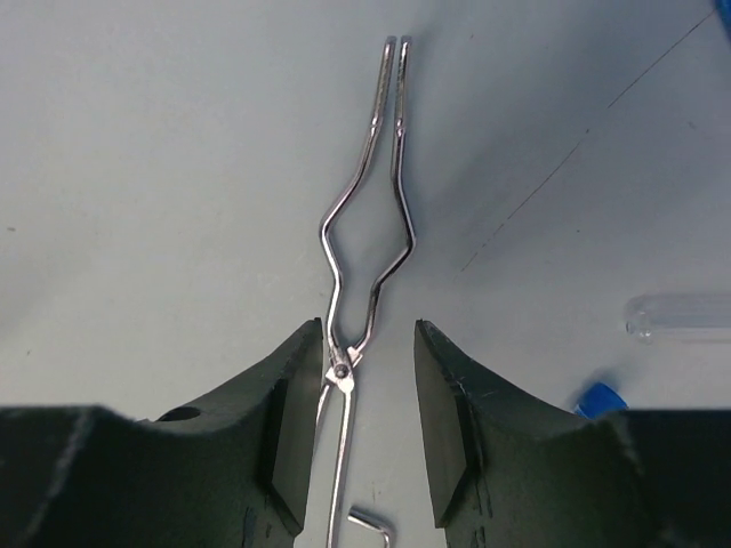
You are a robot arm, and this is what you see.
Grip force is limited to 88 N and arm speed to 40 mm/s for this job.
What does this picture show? A wrist-level view shows a dark gripper above a pale surface holding metal tongs, a clear tube-like item and some small blue objects.
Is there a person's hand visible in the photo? No, there isn't.
Measure how far the point located at 599,401 and pixel 336,496 are from each other. 12.0 centimetres.
I'd like the distance from the camera to the point located at 599,401. 17.0 centimetres.
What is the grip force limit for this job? The grip force limit is 88 N.
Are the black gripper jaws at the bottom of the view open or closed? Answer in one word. Open
Need to know how much deeper pixel 336,496 is than pixel 73,30. 3.8 centimetres.
How far is pixel 26,125 to pixel 512,354? 21.2 centimetres.
